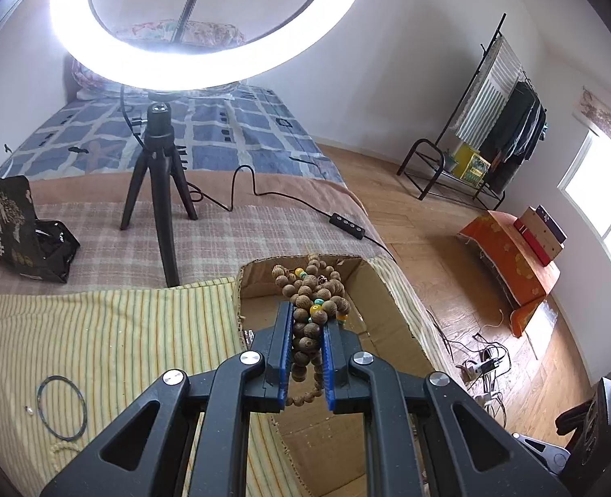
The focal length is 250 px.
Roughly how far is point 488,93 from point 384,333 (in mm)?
1942

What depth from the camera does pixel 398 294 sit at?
377 mm

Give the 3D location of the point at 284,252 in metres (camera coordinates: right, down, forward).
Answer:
(-0.031, 0.006, 0.366)

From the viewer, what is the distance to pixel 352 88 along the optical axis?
1.404 m

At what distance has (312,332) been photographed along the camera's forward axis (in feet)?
0.335

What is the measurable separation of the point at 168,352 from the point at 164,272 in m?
0.097

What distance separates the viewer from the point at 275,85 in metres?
1.271

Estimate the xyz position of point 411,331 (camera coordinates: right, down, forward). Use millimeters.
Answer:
(120, 94, 255)

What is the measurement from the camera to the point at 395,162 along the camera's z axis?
199.1cm

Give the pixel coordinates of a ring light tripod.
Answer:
(157,185)

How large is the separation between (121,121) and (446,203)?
85.92 inches

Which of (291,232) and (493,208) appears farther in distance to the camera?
(493,208)

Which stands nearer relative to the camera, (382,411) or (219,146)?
(382,411)

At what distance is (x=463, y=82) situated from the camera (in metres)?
1.451

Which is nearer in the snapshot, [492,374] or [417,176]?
[492,374]

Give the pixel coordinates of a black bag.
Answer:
[15,230]

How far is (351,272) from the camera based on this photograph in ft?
1.071

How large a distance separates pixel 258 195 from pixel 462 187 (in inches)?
102.40

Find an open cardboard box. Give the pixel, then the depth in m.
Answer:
(258, 290), 0.284 m

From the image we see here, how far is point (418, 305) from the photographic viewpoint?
0.380 m
